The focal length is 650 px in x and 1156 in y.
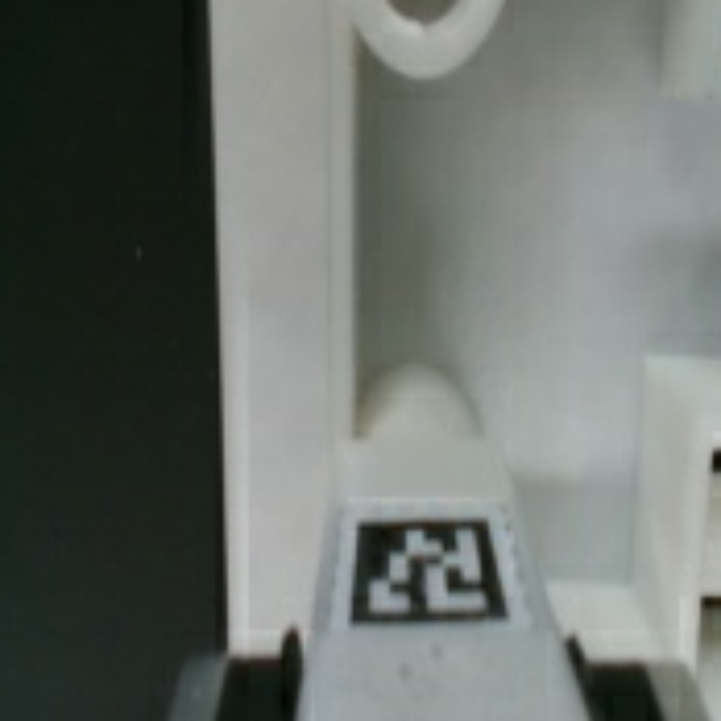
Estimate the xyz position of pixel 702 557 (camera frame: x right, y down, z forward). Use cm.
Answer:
(7.3, 2.4, 13.7)

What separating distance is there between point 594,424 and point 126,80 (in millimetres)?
113

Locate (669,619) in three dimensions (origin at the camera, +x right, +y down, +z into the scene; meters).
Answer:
(0.063, 0.030, 0.131)

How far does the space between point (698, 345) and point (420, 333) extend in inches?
2.46

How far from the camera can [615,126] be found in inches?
5.50

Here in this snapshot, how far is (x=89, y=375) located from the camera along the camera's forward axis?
15.5 centimetres

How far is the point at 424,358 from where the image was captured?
148mm

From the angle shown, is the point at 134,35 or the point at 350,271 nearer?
the point at 350,271

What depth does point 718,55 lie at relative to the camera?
0.112 m

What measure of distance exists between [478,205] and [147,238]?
0.074 meters

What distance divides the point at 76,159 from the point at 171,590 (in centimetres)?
6.0

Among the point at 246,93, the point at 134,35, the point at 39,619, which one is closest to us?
the point at 246,93

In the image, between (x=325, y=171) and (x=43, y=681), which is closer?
(x=325, y=171)

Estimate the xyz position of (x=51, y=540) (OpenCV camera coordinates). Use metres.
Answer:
(-0.074, 0.024, 0.161)

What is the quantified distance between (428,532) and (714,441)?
0.069 m

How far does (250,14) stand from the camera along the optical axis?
0.115m

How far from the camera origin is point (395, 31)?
0.115m

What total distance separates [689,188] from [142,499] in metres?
0.131

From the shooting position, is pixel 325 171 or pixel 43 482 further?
pixel 43 482

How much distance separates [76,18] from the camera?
14.4 centimetres

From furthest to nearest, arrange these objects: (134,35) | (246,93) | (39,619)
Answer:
(39,619) → (134,35) → (246,93)

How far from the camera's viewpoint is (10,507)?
16.0 cm

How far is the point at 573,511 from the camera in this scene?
0.151 meters
